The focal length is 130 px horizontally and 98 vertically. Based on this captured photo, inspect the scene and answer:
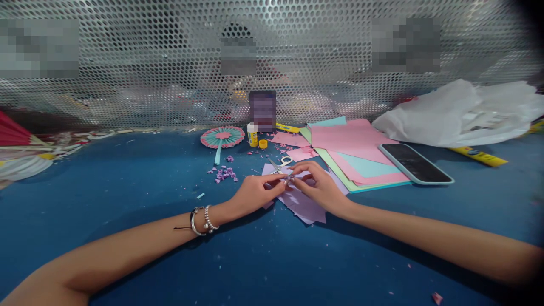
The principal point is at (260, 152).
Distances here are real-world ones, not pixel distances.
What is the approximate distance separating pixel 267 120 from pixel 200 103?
385mm

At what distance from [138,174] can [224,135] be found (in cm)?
26.3

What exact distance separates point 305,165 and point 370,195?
16.1cm

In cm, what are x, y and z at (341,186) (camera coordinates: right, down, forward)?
(17.5, 9.7, 28.8)

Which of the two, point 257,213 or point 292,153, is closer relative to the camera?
point 257,213

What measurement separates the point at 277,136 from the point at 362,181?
275mm

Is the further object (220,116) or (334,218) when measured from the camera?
(220,116)

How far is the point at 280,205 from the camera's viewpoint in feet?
0.852

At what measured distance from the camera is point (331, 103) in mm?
613

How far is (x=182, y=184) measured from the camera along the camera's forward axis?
1.013 ft

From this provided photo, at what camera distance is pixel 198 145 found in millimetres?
428

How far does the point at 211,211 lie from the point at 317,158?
0.297 metres

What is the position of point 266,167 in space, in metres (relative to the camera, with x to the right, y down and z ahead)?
(0.016, 0.051, 0.339)

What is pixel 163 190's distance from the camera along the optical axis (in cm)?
29.8

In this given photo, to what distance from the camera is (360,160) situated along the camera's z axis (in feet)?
1.132

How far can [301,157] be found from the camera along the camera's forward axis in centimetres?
36.3

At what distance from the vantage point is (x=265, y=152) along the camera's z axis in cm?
38.7

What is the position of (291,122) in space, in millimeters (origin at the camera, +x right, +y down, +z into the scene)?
(117, -150, 500)

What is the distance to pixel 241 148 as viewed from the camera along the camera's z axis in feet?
1.329

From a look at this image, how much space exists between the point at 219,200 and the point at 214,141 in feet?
0.759

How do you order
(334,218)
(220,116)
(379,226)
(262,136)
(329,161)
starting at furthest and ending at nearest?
1. (220,116)
2. (262,136)
3. (329,161)
4. (334,218)
5. (379,226)

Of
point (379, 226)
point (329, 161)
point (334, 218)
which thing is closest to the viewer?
point (379, 226)

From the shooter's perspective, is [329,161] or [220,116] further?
[220,116]
